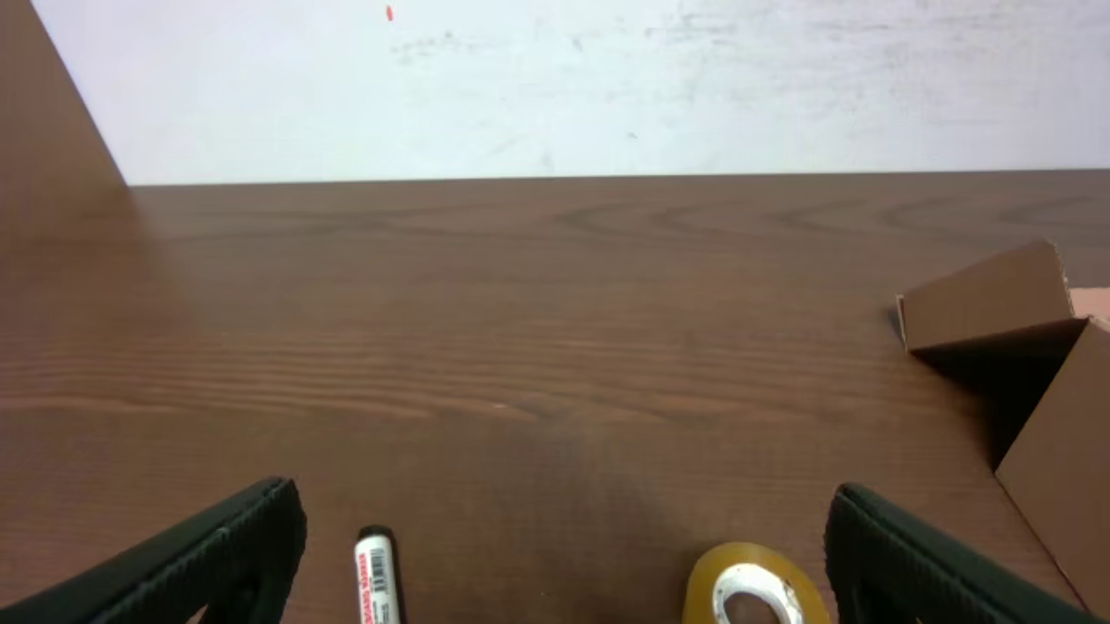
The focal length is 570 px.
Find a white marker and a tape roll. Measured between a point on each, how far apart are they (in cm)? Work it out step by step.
White marker: at (375, 546), depth ~ 25.4 cm
Tape roll: at (741, 569), depth ~ 23.1 cm
Offset across the image ~ 15.8 cm
Depth offset = 25.4 - 23.1 = 2.3 cm
Straight-line distance = sqrt(offset across the image**2 + depth offset**2) = sqrt(15.8**2 + 2.3**2) = 16.0 cm
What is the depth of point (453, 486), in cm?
29.4
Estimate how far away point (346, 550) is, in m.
0.268
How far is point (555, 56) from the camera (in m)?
0.532
